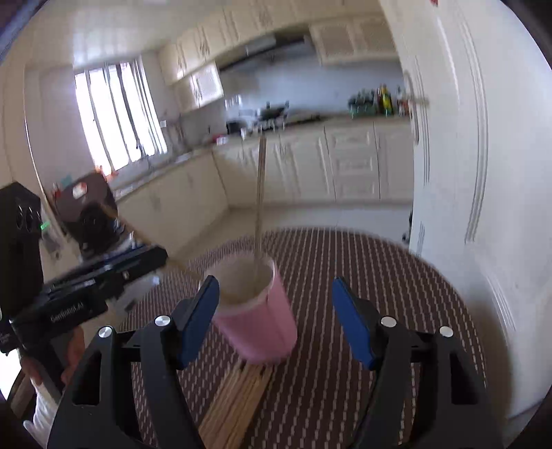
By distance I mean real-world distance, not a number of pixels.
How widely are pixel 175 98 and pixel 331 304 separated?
2692 millimetres

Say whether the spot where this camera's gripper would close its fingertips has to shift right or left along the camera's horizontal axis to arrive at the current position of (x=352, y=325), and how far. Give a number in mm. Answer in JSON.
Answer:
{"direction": "right", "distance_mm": 32}

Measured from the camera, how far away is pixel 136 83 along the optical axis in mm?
1572

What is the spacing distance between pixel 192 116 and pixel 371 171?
84.56 inches

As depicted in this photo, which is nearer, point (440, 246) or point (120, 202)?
point (440, 246)

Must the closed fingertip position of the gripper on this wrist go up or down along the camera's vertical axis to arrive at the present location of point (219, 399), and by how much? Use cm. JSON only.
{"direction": "down", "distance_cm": 15.2}

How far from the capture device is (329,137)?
4.820ft

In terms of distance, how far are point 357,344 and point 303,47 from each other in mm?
1909

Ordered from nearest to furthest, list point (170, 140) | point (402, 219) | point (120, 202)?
point (120, 202)
point (402, 219)
point (170, 140)

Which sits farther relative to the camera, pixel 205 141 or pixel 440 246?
pixel 205 141

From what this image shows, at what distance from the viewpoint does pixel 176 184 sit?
5.356 ft

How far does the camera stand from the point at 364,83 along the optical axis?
1.467 metres

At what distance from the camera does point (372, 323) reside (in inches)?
2.95

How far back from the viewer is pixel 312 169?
5.497 feet

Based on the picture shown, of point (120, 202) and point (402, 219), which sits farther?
point (402, 219)

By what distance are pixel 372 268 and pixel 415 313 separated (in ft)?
0.324

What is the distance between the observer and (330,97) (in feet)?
5.496

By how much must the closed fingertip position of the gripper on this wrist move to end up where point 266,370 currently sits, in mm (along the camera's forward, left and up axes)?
(69, 12, -121)

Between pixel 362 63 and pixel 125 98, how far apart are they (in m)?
2.333

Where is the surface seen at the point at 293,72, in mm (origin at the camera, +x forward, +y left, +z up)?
(1650, -160, 1466)

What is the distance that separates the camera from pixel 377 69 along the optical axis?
4.344 feet

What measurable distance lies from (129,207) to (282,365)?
1.514 meters

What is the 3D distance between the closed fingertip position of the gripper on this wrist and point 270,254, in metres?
0.255

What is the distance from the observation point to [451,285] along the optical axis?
0.672ft

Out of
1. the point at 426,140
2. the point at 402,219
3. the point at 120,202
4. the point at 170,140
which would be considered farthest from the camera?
the point at 170,140

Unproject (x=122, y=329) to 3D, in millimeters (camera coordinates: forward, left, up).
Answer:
(283, 281, -188)

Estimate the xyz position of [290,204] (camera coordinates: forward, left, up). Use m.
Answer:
(1.987, -0.128, 0.203)
